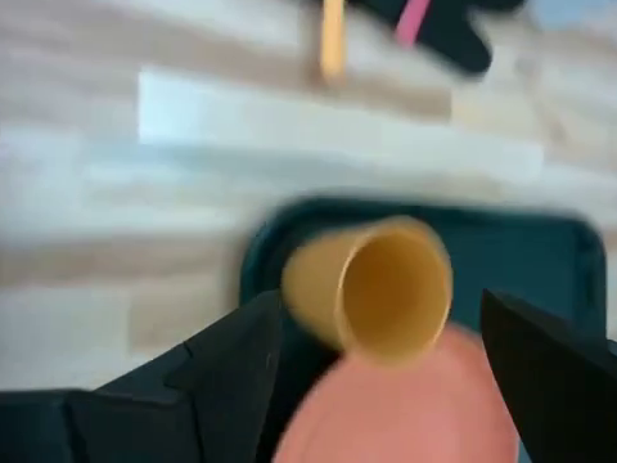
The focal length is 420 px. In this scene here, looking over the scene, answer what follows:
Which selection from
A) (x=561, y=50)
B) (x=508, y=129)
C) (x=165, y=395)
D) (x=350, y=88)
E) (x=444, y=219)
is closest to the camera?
(x=165, y=395)

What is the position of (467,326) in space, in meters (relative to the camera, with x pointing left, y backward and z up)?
(-0.158, -0.402, -0.094)

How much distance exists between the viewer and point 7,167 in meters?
0.237

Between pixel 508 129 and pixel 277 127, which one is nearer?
pixel 277 127

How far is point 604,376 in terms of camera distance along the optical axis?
0.059m

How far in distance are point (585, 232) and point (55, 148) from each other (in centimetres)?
52.8

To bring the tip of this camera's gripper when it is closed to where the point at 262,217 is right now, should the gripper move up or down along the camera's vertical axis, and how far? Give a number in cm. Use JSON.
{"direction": "up", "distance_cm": 3.0}

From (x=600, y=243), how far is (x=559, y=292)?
0.263 ft

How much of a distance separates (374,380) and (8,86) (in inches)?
12.44

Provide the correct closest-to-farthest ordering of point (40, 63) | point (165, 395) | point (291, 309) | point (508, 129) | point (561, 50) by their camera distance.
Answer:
point (165, 395) → point (40, 63) → point (291, 309) → point (508, 129) → point (561, 50)

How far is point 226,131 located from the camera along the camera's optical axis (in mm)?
291

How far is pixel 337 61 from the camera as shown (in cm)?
31.3

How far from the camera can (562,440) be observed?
69 mm

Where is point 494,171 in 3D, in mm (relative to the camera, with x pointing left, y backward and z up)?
(-194, -420, 62)

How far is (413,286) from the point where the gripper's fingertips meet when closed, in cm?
16.3

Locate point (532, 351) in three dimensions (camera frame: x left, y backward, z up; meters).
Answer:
(-0.044, -0.077, -0.024)

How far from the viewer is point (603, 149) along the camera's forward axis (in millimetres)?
520

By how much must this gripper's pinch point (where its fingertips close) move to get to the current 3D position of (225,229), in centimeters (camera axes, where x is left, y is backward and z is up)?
(7.5, -18.4, 2.2)

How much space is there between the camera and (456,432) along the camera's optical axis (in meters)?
0.386

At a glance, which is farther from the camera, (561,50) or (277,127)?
(561,50)

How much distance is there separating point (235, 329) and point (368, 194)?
0.875ft

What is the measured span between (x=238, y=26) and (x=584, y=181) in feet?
1.494

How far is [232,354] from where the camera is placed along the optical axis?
0.072 meters

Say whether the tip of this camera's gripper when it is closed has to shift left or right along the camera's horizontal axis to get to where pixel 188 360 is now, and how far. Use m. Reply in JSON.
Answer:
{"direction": "left", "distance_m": 0.038}

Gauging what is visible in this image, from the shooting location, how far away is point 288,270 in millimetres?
299

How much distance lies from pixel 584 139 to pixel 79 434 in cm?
60.5

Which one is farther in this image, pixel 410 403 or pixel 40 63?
pixel 410 403
